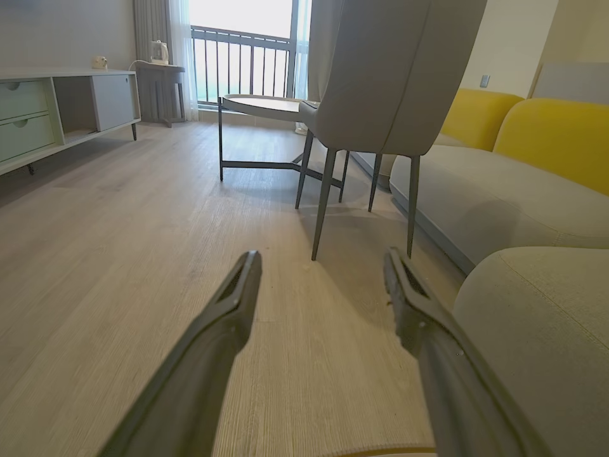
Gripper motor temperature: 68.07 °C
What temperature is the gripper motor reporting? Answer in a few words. 68.07 °C
the depth at the round side table at (x=256, y=105)? 146.5 centimeters
What distance is there between the grey chair at (x=383, y=77) and point (x=388, y=197)? 103.9 centimeters
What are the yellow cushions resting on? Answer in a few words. The pale grey sofa
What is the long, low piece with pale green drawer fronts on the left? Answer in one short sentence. It is a low cabinet with drawers.
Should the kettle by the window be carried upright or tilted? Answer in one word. Upright
How far away from the viewer does point (x=388, y=197) sit? 182.4 centimeters
Could you estimate how far the grey chair at (x=383, y=77) is from the camera? 85.2 centimeters
